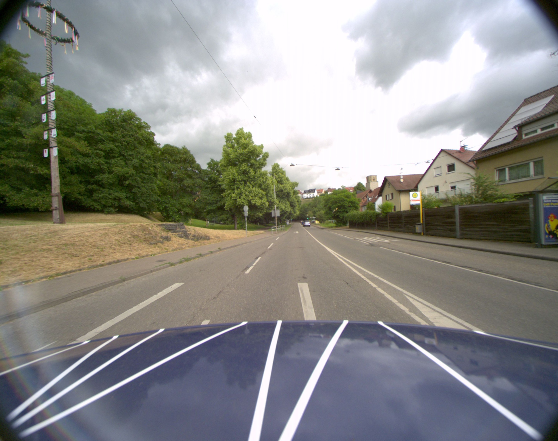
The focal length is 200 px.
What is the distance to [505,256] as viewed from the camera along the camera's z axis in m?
7.66

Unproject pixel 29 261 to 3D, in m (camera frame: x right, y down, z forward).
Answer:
(-7.94, 1.23, 6.21)

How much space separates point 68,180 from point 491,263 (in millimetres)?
33293

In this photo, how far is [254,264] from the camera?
804cm

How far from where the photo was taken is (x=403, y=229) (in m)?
18.2

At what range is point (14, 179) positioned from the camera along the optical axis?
16650 mm

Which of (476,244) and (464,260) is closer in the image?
(464,260)

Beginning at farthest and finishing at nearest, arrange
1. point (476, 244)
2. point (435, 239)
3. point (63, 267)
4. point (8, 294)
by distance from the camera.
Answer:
point (435, 239), point (476, 244), point (63, 267), point (8, 294)

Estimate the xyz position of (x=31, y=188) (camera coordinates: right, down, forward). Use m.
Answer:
(-23.65, -3.29, 18.65)

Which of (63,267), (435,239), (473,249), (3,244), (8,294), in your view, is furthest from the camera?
(435,239)

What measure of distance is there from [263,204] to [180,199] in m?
25.7

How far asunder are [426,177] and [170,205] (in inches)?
1756

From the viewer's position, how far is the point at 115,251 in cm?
846

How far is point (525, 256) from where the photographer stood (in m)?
7.39

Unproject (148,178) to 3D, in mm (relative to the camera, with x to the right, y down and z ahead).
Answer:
(-19780, -6565, 29378)

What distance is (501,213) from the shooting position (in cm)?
1004

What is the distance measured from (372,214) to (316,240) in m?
10.6

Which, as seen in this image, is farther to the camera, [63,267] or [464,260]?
[464,260]

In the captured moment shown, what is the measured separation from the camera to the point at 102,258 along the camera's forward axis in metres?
7.64

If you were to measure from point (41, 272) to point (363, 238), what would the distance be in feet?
61.9

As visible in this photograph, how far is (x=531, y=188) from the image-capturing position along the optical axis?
14.8 metres

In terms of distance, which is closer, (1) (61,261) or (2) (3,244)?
(1) (61,261)

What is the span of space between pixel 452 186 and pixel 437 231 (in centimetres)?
1950
